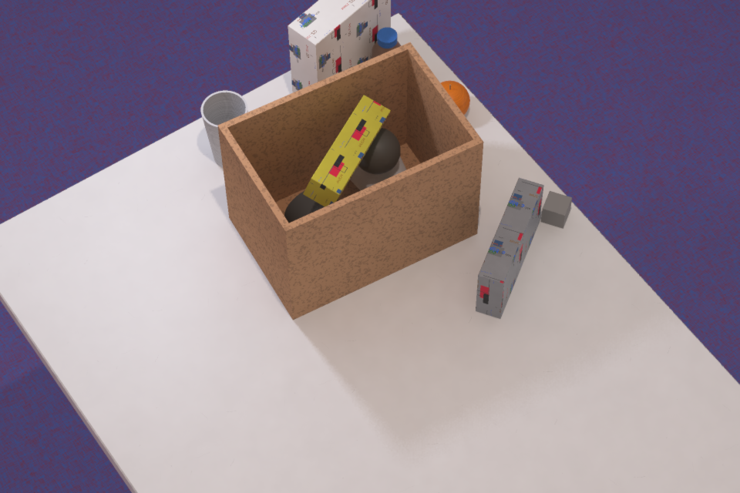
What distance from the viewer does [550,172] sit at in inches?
151.01

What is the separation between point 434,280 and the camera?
269.6 centimetres

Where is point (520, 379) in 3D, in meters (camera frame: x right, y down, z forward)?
(0.206, 0.182, 2.605)

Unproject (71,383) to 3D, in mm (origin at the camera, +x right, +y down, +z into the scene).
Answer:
(-410, 188, 2608)

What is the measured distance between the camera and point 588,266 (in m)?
2.71

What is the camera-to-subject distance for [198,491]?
251.4 cm

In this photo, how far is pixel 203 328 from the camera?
265.5cm

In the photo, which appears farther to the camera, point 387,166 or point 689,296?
point 689,296

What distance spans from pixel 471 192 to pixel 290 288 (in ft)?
0.94

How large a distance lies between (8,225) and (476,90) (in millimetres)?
1443

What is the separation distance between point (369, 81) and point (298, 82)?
0.619 feet

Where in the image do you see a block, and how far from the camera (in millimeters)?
[556, 209], 2721 millimeters

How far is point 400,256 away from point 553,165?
4.027ft

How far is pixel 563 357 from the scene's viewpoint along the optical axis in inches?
103.30

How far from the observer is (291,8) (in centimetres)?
408.6

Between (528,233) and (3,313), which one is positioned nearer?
(528,233)

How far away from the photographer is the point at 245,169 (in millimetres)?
2536

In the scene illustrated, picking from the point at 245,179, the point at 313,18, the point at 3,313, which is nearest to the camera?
the point at 245,179
